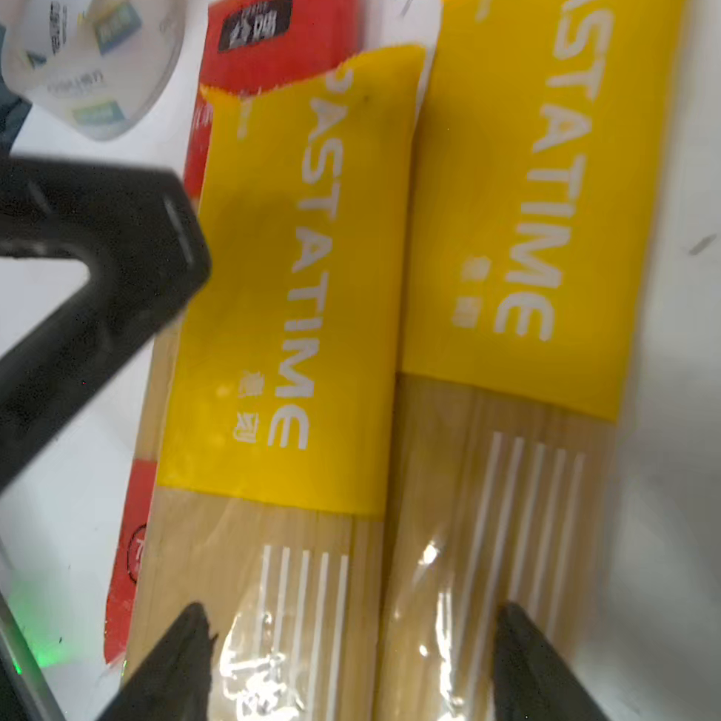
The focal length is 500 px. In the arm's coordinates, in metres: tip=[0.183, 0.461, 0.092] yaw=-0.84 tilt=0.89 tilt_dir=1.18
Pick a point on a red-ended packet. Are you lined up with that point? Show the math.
Red-ended packet: pixel (283, 30)
Spot straight below the gripper: (438, 588)
Error right in the picture ≈ -0.055 m
Error up in the picture ≈ 0.208 m
Picture right, in the arm's axes = (cos(yaw), sin(yaw)) = (cos(-0.84), sin(-0.84)) = (0.667, -0.745)
Picture up, in the arm's axes = (-sin(yaw), cos(yaw)) = (0.745, 0.667)
Move = error right · picture right + error up · picture up = -0.055 · (0.667, -0.745) + 0.208 · (0.745, 0.667) = (0.118, 0.180) m
Goal = tip + move = (0.183, 0.461) + (0.118, 0.180) = (0.301, 0.641) m
Length of the move = √(0.118² + 0.180²) = 0.215 m
Lined up (within 0.02 m)? 0.215 ≥ 0.02, so no
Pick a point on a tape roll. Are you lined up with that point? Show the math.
Tape roll: pixel (96, 27)
Spot straight below the gripper: (438, 588)
Error right in the picture ≈ -0.167 m
Error up in the picture ≈ 0.251 m
Picture right, in the arm's axes = (cos(yaw), sin(yaw)) = (cos(-0.84), sin(-0.84)) = (0.667, -0.745)
Picture up, in the arm's axes = (-sin(yaw), cos(yaw)) = (0.745, 0.667)
Move = error right · picture right + error up · picture up = -0.167 · (0.667, -0.745) + 0.251 · (0.745, 0.667) = (0.076, 0.292) m
Goal = tip + move = (0.183, 0.461) + (0.076, 0.292) = (0.259, 0.753) m
Length of the move = √(0.076² + 0.292²) = 0.302 m
Lined up (within 0.02 m)? 0.302 ≥ 0.02, so no
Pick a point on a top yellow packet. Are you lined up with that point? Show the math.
Top yellow packet: pixel (555, 55)
Spot straight below the gripper: (438, 588)
Error right in the picture ≈ 0.049 m
Error up in the picture ≈ 0.147 m
Picture right, in the arm's axes = (cos(yaw), sin(yaw)) = (cos(-0.84), sin(-0.84)) = (0.667, -0.745)
Picture up, in the arm's axes = (-sin(yaw), cos(yaw)) = (0.745, 0.667)
Move = error right · picture right + error up · picture up = 0.049 · (0.667, -0.745) + 0.147 · (0.745, 0.667) = (0.142, 0.062) m
Goal = tip + move = (0.183, 0.461) + (0.142, 0.062) = (0.325, 0.523) m
Length of the move = √(0.142² + 0.062²) = 0.155 m
Lined up (within 0.02 m)? 0.155 ≥ 0.02, so no
